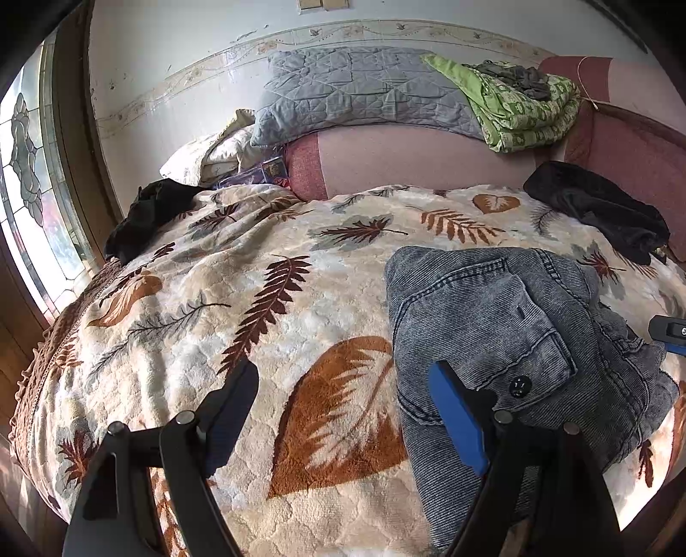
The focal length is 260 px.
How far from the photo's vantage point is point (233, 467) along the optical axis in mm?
139

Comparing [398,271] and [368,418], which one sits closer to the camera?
[368,418]

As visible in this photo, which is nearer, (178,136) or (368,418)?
(368,418)

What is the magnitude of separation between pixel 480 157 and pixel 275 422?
2.394ft

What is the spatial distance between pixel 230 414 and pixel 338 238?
1.151 feet

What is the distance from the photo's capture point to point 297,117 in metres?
0.542

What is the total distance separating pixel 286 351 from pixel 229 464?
0.369 feet

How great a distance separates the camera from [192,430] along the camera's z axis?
0.064m

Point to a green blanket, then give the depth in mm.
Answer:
(523,107), 396 mm

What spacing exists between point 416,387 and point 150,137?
1.250 meters

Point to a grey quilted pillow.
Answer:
[365,94]

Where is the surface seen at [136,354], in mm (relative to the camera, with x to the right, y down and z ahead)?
(-235, 69, 227)

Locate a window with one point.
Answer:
(26, 184)

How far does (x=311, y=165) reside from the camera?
23.94 inches

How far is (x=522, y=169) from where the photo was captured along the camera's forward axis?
54.9 cm

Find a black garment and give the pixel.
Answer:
(600, 210)

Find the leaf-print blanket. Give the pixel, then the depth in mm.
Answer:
[257, 300], 297 mm

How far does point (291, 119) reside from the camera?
54.3 centimetres

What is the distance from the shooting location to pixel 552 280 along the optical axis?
15.9 centimetres

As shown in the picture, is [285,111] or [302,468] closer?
[302,468]

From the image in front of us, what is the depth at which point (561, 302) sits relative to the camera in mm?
134

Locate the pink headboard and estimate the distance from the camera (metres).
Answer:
(429, 163), 0.584 metres

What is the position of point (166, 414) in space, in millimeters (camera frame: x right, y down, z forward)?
(-148, 102, 169)
